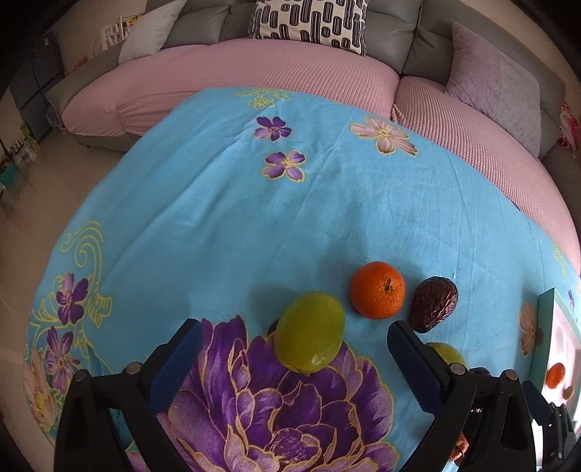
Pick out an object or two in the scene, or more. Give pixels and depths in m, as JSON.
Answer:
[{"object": "green fruit", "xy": [309, 332], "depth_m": 0.110}]

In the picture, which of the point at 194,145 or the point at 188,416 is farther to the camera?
the point at 194,145

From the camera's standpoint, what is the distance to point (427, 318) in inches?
5.16

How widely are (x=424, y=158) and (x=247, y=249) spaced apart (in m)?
0.23

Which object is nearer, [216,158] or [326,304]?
[326,304]

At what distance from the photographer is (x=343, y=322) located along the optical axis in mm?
124

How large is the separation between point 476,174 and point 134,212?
41.8 cm

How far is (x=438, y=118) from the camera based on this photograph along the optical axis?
305 mm

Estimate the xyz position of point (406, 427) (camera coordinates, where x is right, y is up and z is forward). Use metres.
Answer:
(0.079, -0.122, 0.109)

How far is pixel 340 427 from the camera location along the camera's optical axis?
11.0cm

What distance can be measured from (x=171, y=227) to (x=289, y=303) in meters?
0.11

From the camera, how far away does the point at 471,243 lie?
0.18m

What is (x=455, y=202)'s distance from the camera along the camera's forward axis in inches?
7.76

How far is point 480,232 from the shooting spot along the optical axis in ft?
0.61

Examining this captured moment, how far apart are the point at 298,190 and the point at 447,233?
0.15m

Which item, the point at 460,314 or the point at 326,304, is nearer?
the point at 326,304

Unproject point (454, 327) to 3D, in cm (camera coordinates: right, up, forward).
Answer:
(13.3, -5.9, 14.3)

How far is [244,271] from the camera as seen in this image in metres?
0.15
